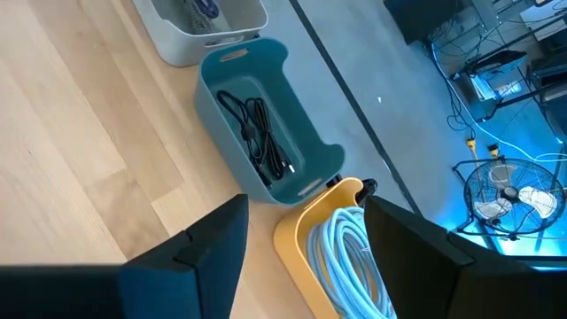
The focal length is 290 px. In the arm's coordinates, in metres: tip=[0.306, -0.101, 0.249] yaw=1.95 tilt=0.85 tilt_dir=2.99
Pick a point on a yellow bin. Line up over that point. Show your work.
Yellow bin: at (310, 234)
Going straight down, the gripper lands at: (173, 241)
Error right in the image: about 0.146 m
Error up in the image: about 0.011 m
Image right, in the arm's axes = (cos(yaw), sin(yaw)) = (cos(1.95), sin(1.95)) = (-0.370, 0.929)
Image up, in the arm's axes = (-sin(yaw), cos(yaw)) = (-0.929, -0.370)
Move = error right * image right + error up * image up = 0.146 * (-0.370, 0.929) + 0.011 * (-0.929, -0.370) = (-0.064, 0.132) m
New position = tip + move = (0.306, -0.101) + (-0.064, 0.132) = (0.242, 0.031) m
Distance to move = sqrt((-0.064)^2 + 0.132^2) = 0.147 m
Lined up before the move (within 0.02 m)? 0.147 >= 0.02, so no
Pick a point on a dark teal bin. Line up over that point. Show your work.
Dark teal bin: at (258, 125)
Going straight down, the gripper lands at: (173, 241)
Error right in the image: about 0.093 m
Error up in the image: about 0.163 m
Image right, in the arm's axes = (cos(yaw), sin(yaw)) = (cos(1.95), sin(1.95)) = (-0.370, 0.929)
Image up, in the arm's axes = (-sin(yaw), cos(yaw)) = (-0.929, -0.370)
Move = error right * image right + error up * image up = 0.093 * (-0.370, 0.929) + 0.163 * (-0.929, -0.370) = (-0.186, 0.026) m
New position = tip + move = (0.306, -0.101) + (-0.186, 0.026) = (0.120, -0.075) m
Distance to move = sqrt((-0.186)^2 + 0.026^2) = 0.188 m
Lined up before the move (within 0.02 m)? 0.188 >= 0.02, so no
